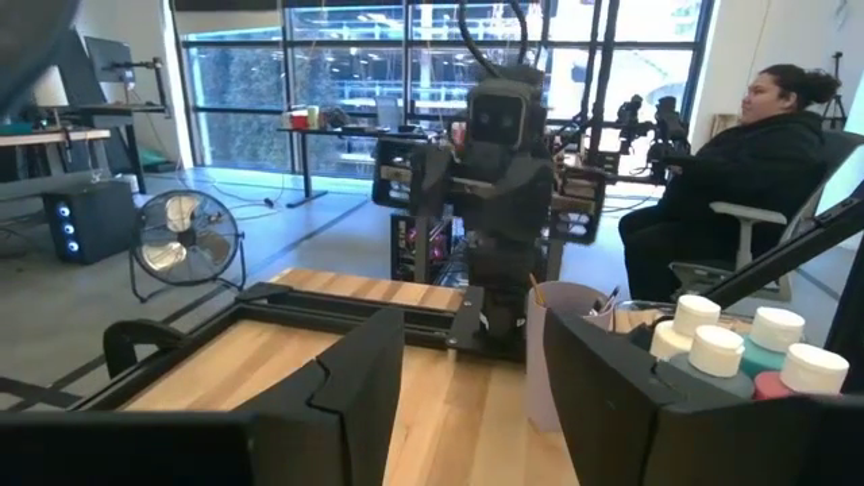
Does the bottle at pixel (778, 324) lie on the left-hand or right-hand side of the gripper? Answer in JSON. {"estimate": "right"}
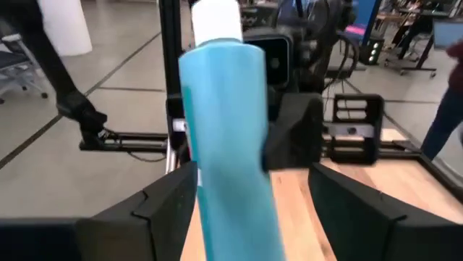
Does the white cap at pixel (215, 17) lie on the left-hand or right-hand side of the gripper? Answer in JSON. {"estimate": "left"}
